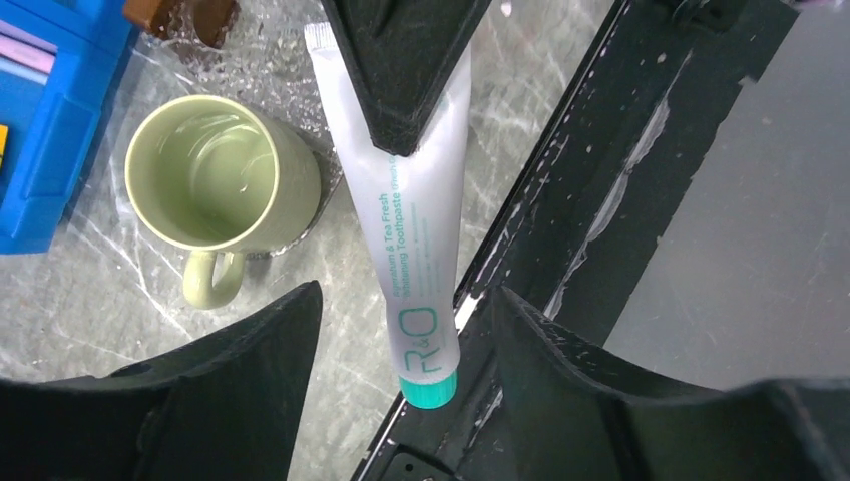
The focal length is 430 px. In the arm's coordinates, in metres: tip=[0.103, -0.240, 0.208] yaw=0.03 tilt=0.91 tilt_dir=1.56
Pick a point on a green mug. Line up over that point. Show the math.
Green mug: pixel (223, 170)
Going straight down, the gripper lands at: (406, 291)
Gap right in the image: about -0.143 m
Gap up in the image: about 0.076 m
Image right, in the arm's axes = (cos(yaw), sin(yaw)) = (cos(0.03), sin(0.03)) = (1.000, 0.030)
Image up, in the arm's axes = (-sin(yaw), cos(yaw)) = (-0.030, 1.000)
Move = gap right * image right + gap up * image up = -0.143 * (1.000, 0.030) + 0.076 * (-0.030, 1.000) = (-0.145, 0.072) m
New position = tip + move = (0.103, -0.240) + (-0.145, 0.072) = (-0.042, -0.168) m
Distance to move = sqrt((-0.145)^2 + 0.072^2) = 0.162 m
Lined up before moving (within 0.02 m)? 0.162 >= 0.02, so no
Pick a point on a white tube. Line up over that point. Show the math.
White tube: pixel (405, 187)
Going straight down, the gripper lands at: (406, 291)
Gap right in the image: about 0.000 m
Gap up in the image: about 0.036 m
Image right, in the arm's axes = (cos(yaw), sin(yaw)) = (cos(0.03), sin(0.03)) = (1.000, 0.030)
Image up, in the arm's axes = (-sin(yaw), cos(yaw)) = (-0.030, 1.000)
Move = gap right * image right + gap up * image up = 0.000 * (1.000, 0.030) + 0.036 * (-0.030, 1.000) = (-0.001, 0.036) m
New position = tip + move = (0.103, -0.240) + (-0.001, 0.036) = (0.102, -0.204) m
Distance to move = sqrt((-0.001)^2 + 0.036^2) = 0.036 m
Lined up before moving (within 0.02 m)? 0.036 >= 0.02, so no
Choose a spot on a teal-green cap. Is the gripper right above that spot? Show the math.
Teal-green cap: pixel (429, 396)
Going straight down, the gripper lands at: (406, 291)
Gap right in the image: about 0.012 m
Gap up in the image: about -0.048 m
Image right, in the arm's axes = (cos(yaw), sin(yaw)) = (cos(0.03), sin(0.03)) = (1.000, 0.030)
Image up, in the arm's axes = (-sin(yaw), cos(yaw)) = (-0.030, 1.000)
Move = gap right * image right + gap up * image up = 0.012 * (1.000, 0.030) + (-0.048) * (-0.030, 1.000) = (0.013, -0.048) m
New position = tip + move = (0.103, -0.240) + (0.013, -0.048) = (0.116, -0.288) m
Distance to move = sqrt(0.013^2 + (-0.048)^2) = 0.050 m
Lined up (within 0.02 m)? 0.050 >= 0.02, so no
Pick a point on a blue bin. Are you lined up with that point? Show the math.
Blue bin: pixel (51, 112)
Going straight down, the gripper lands at: (406, 291)
Gap right in the image: about -0.234 m
Gap up in the image: about 0.104 m
Image right, in the arm's axes = (cos(yaw), sin(yaw)) = (cos(0.03), sin(0.03)) = (1.000, 0.030)
Image up, in the arm's axes = (-sin(yaw), cos(yaw)) = (-0.030, 1.000)
Move = gap right * image right + gap up * image up = -0.234 * (1.000, 0.030) + 0.104 * (-0.030, 1.000) = (-0.237, 0.097) m
New position = tip + move = (0.103, -0.240) + (-0.237, 0.097) = (-0.134, -0.143) m
Distance to move = sqrt((-0.237)^2 + 0.097^2) = 0.256 m
Lined up (within 0.02 m)? 0.256 >= 0.02, so no
